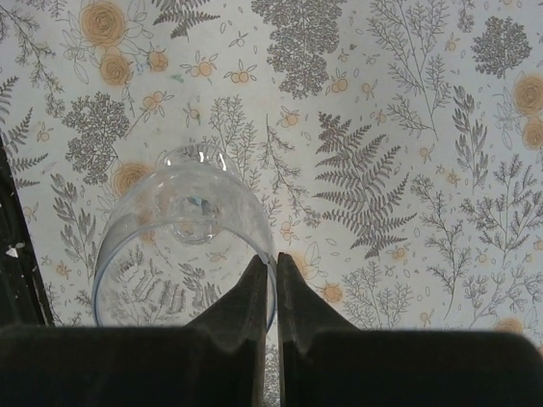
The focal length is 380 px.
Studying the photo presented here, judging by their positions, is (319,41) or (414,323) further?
(414,323)

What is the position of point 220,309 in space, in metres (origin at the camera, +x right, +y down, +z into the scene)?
(-0.012, 0.025, 0.090)

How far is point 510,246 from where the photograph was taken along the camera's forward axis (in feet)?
1.33

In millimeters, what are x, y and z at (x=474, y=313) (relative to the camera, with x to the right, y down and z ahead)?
(224, 121, 409)

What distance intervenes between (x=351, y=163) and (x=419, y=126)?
79 mm

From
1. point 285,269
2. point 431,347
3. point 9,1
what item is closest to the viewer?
point 431,347

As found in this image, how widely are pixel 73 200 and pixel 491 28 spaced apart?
0.45 meters

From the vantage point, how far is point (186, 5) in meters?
0.35

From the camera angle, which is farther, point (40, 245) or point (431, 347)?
point (40, 245)

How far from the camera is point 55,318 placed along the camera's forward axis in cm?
37.2

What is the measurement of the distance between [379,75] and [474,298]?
26.1cm

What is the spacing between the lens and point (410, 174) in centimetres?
38.6

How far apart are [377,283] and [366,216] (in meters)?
0.07

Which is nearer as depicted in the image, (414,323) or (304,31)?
(304,31)

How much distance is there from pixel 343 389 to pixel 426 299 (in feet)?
1.36

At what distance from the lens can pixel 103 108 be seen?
0.35 metres

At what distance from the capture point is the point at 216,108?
0.36 meters

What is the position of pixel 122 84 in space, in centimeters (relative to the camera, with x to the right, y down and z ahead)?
(-13.8, -11.1, 35.5)

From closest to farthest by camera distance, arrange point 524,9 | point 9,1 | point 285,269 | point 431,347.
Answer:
point 431,347 → point 285,269 → point 9,1 → point 524,9

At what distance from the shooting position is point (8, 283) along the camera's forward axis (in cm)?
36.7

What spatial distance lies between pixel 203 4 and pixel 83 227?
23.9 centimetres

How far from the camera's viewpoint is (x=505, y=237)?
1.322ft

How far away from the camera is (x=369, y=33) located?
0.37 metres
